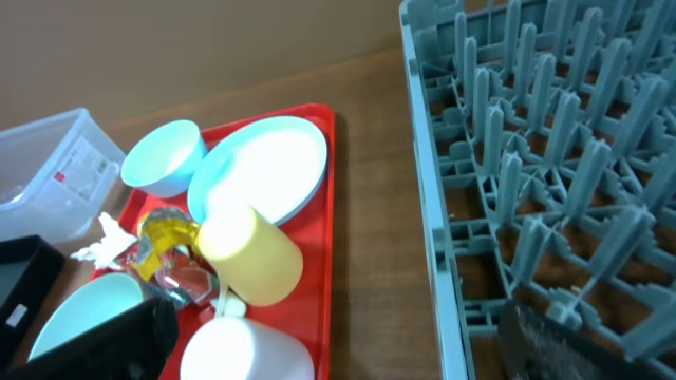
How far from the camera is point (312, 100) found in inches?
20.10

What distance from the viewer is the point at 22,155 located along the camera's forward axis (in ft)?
1.91

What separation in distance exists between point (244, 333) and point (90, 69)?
1.945 feet

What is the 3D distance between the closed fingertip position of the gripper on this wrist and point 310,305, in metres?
0.23

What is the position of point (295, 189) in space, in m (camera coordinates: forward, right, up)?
(0.399, -0.046, -0.001)

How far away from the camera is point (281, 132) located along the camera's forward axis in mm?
461

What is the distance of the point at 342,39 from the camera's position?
0.53 meters

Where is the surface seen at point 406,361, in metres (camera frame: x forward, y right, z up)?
(0.262, 0.055, -0.133)

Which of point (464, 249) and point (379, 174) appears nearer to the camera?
point (464, 249)

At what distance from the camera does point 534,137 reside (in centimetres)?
34.1

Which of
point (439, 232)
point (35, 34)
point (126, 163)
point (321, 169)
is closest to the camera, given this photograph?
point (439, 232)

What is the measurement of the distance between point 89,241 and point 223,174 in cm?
21.1

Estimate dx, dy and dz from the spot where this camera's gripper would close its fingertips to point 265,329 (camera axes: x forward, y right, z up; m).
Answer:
(0.149, -0.049, -0.066)

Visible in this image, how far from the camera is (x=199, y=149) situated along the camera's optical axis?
447mm

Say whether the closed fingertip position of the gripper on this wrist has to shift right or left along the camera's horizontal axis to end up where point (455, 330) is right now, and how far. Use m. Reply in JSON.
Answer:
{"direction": "right", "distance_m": 0.061}

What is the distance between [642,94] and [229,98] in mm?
537

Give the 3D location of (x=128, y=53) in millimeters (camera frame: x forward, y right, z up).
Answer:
(557, -338, 222)

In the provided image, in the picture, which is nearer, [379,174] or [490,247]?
[490,247]

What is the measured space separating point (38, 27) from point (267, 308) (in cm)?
57.7

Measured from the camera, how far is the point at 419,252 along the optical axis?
313 millimetres

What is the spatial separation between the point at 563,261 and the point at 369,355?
0.17 metres

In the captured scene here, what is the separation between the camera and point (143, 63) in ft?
1.88

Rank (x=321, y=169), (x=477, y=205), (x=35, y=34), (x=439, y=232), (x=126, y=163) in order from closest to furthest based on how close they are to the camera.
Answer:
(x=439, y=232)
(x=477, y=205)
(x=321, y=169)
(x=126, y=163)
(x=35, y=34)

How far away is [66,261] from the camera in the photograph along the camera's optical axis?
45.8 cm

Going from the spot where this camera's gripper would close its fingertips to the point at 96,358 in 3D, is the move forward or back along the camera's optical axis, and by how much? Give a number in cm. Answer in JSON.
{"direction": "back", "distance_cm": 3.0}

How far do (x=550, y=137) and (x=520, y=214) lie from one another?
0.230 ft

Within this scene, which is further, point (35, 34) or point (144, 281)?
point (35, 34)
